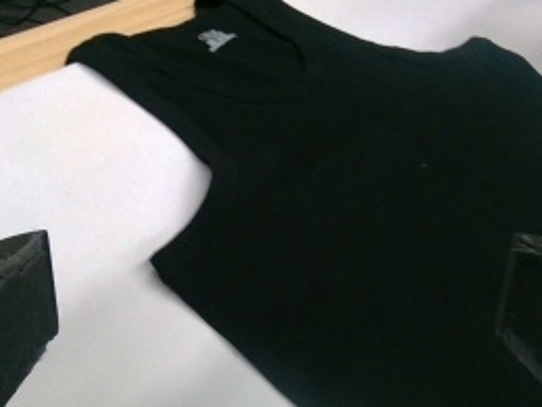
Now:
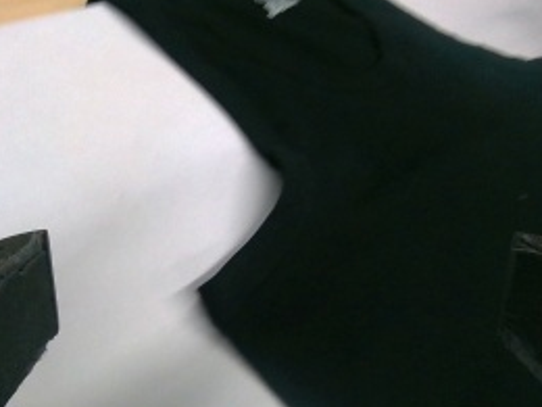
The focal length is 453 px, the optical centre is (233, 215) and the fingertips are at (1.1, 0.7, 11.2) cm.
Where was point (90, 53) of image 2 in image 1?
[67, 102]
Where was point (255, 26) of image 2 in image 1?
[198, 60]
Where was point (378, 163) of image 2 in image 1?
[295, 155]
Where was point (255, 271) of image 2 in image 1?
[194, 242]
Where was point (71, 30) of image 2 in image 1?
[53, 86]
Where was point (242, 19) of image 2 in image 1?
[187, 57]
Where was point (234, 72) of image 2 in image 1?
[180, 100]
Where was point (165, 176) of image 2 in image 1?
[127, 184]
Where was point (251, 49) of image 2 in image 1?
[194, 79]
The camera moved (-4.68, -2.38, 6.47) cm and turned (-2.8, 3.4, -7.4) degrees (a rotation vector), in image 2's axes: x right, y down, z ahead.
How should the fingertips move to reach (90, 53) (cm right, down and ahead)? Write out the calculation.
In image 1: (67, 102)
Lens distortion: small
With the camera's turn undone = (67, 102) rotated by (2.8, -3.4, 7.4) degrees = (51, 52)
Disparity in x = 51 - 90 = -39 px
Pixels from centre = 51 - 233 = -182 px
Depth = (focal length * move right - pixels from centre * move ahead) / disparity = (453 * (-4.68) - (-182) * 6.47) / (-39) = (-2120.04 - (-1177.54)) / (-39) = -942.5 / (-39) = 24.2 cm
Right of the camera = (x - centre x) * depth / focal length = (90 - 233) * 24.2 / 453 = -7.6 cm
Down from the camera = (y - centre y) * depth / focal length = (53 - 215) * 24.2 / 453 = -8.7 cm
From the fingertips = (right, down, depth) - fingertips = (-7.6, -8.7, 24.2) - (1.1, 0.7, 11.2) = (-8.7, -9.4, 13.0) cm
Between the fingers? no
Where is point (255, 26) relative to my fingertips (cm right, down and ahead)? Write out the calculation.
In image 1: (198, 60)
Lens distortion: small
With the camera's turn undone = (198, 60) rotated by (2.8, -3.4, 7.4) degrees = (192, 29)
Disparity in x = 192 - 255 = -63 px
Pixels from centre = 192 - 233 = -41 px
Depth = (focal length * move right - pixels from centre * move ahead) / disparity = (453 * (-4.68) - (-41) * 6.47) / (-63) = (-2120.04 - (-265.27)) / (-63) = -1854.77 / (-63) = 29.4 cm
Right of the camera = (x - centre x) * depth / focal length = (255 - 233) * 29.4 / 453 = 1.4 cm
Down from the camera = (y - centre y) * depth / focal length = (26 - 215) * 29.4 / 453 = -12.3 cm
From the fingertips = (right, down, depth) - fingertips = (1.4, -12.3, 29.4) - (1.1, 0.7, 11.2) = (0.3, -13.0, 18.2) cm
Between the fingers? no
